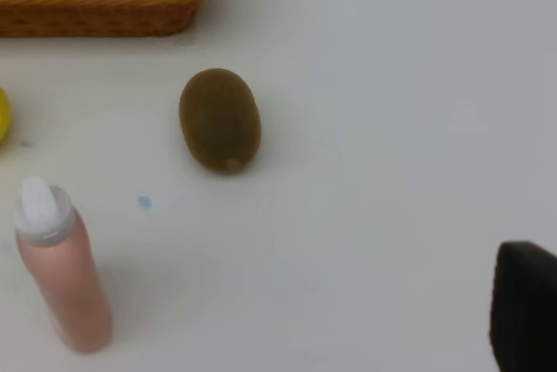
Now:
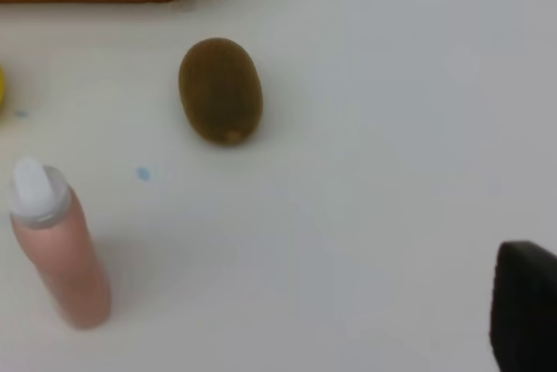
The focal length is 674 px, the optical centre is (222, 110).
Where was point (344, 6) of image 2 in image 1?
[340, 39]
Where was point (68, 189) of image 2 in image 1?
[72, 209]
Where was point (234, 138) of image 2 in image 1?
[234, 166]
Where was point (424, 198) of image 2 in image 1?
[421, 224]
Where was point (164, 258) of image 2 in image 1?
[165, 283]
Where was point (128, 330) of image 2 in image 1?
[129, 354]
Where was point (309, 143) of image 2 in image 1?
[307, 171]
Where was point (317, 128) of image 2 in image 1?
[315, 156]
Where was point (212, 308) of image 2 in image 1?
[212, 332]
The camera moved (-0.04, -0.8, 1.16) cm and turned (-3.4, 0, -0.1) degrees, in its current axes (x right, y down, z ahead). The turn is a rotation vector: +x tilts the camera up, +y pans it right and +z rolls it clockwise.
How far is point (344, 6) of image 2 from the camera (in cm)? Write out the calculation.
Match in image 1: (340, 39)
Lens distortion: small
Without the rotation = (340, 39) rotated by (3.4, 0, 0.1) degrees = (341, -2)
Shift in y = -2 - 6 = -8 px, too small to triangulate
Depth by eye: about 55.6 cm
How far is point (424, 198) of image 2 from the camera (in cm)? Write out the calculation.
Match in image 1: (421, 224)
Lens distortion: small
Without the rotation = (421, 224) rotated by (3.4, 0, 0.1) degrees = (419, 184)
Shift in y = 184 - 198 = -14 px
Pixels from centre = 184 - 110 = 74 px
Depth = (focal length * move down - pixels from centre * move ahead) / shift = (674 * (-0.8) - 74 * 1.16) / (-14) = (-539.2 - 85.84) / (-14) = -625.04 / (-14) = 44.6 cm
